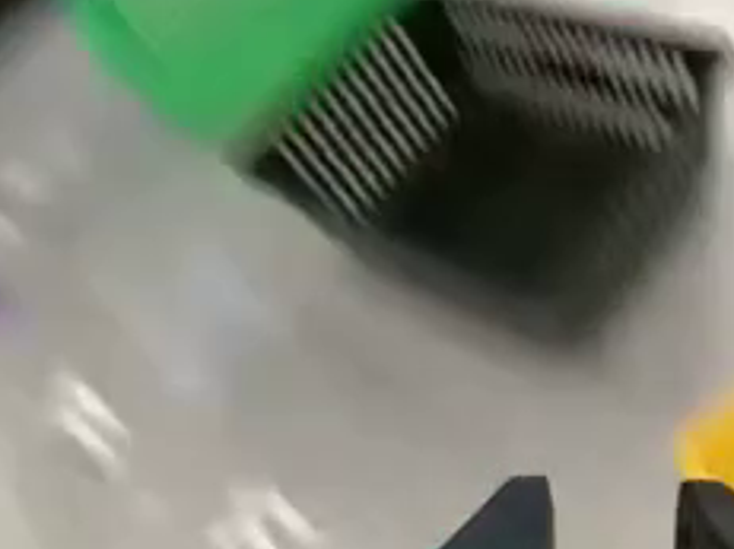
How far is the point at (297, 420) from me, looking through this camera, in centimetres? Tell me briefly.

Measured from the camera, the point at (297, 420) is 34.0 centimetres away.

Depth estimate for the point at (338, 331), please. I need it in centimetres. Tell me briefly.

The camera sees the point at (338, 331) at a depth of 35.6 centimetres.

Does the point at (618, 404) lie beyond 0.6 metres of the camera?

Nope.

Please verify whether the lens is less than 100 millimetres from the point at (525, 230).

Nope.

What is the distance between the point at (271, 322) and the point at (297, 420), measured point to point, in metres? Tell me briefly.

Going straight from the point at (271, 322) to the point at (297, 420) covers 0.045 metres.

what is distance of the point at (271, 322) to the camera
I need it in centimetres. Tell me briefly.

The point at (271, 322) is at a depth of 37.2 centimetres.

